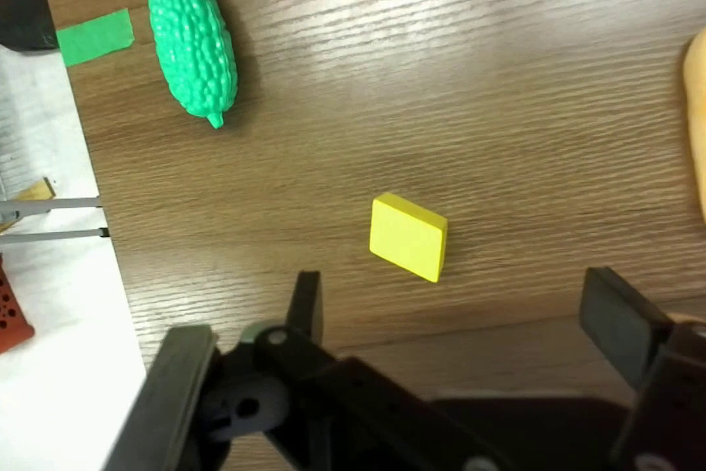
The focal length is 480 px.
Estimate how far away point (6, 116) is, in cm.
110.6
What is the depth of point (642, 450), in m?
0.072
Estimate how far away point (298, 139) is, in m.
0.304
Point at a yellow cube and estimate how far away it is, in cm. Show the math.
Pixel: (407, 227)
Opposite edges: (371, 219), (444, 252)
Apparent size = sqrt((444 - 371)^2 + (252 - 219)^2) = 80 px
Actual size ≈ 4.8 cm
Depth = focal length * actual size / apparent size = 480 * 4.8 / 80 = 28.8 cm
